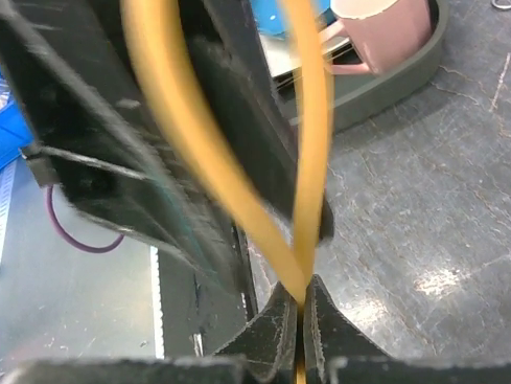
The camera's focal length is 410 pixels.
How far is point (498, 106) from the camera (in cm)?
39.3
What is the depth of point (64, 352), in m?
0.540
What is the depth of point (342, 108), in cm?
41.2
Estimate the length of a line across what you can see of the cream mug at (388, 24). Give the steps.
Real size ≈ 9.6 cm
Edges: (330, 24), (431, 24)
Size in the image = 431 - 330 = 101 px
